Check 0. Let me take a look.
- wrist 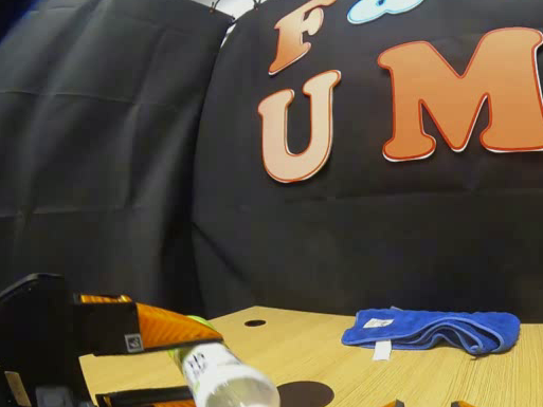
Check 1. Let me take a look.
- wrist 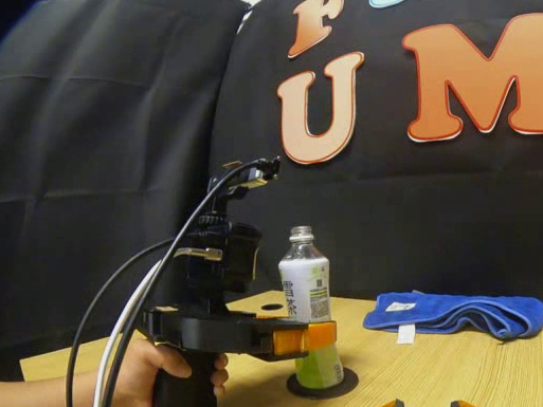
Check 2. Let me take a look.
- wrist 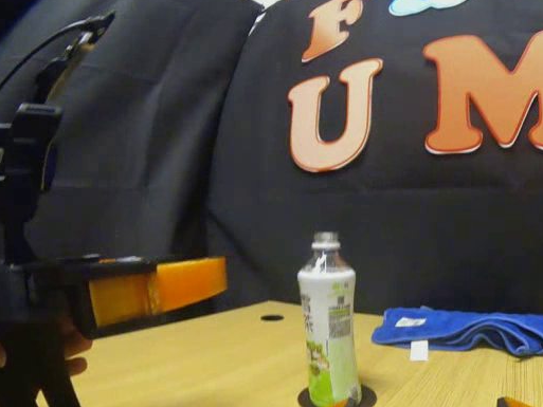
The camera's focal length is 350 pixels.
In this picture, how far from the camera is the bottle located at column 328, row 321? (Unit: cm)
30.0 centimetres

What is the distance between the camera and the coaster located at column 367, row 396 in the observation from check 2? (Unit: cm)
31.1 centimetres

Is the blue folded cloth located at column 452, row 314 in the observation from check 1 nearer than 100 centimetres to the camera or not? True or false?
true

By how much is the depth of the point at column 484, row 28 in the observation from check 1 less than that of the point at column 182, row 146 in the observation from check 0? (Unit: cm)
70.0 centimetres

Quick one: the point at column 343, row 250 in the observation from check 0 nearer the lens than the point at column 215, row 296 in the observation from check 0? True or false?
true

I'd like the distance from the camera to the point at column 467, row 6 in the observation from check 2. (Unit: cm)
58.6 centimetres

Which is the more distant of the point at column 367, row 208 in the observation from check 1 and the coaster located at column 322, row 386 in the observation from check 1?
the point at column 367, row 208 in the observation from check 1

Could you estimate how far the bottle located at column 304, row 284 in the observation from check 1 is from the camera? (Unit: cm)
33.7 centimetres

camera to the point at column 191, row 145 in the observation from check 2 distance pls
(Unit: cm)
111.5 centimetres

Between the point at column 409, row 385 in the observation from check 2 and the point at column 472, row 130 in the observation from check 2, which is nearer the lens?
the point at column 409, row 385 in the observation from check 2

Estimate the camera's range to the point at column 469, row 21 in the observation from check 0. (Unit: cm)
54.4 centimetres

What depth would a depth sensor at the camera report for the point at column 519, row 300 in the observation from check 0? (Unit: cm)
44.5 centimetres

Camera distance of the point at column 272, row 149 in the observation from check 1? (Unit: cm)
95.4 centimetres

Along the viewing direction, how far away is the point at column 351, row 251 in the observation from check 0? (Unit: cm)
70.8 centimetres

